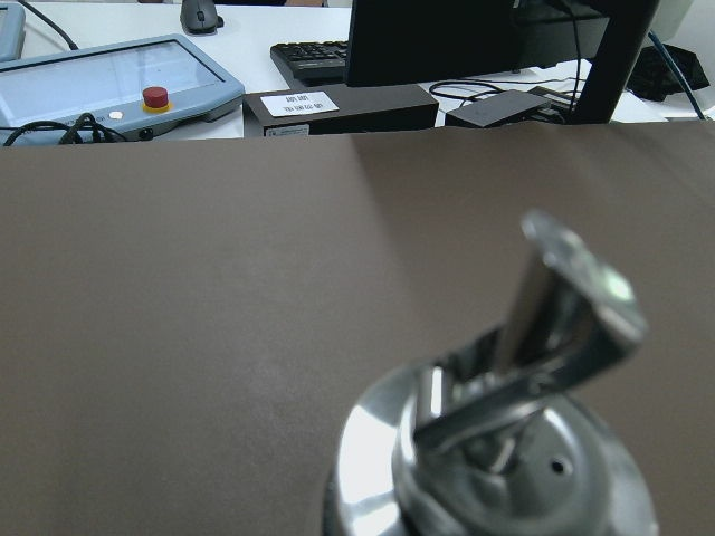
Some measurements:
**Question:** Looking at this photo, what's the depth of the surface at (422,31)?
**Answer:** 492mm

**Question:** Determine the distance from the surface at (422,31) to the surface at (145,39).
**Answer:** 485mm

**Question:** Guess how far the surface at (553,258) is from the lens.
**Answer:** 137mm

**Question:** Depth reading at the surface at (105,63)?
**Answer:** 707mm

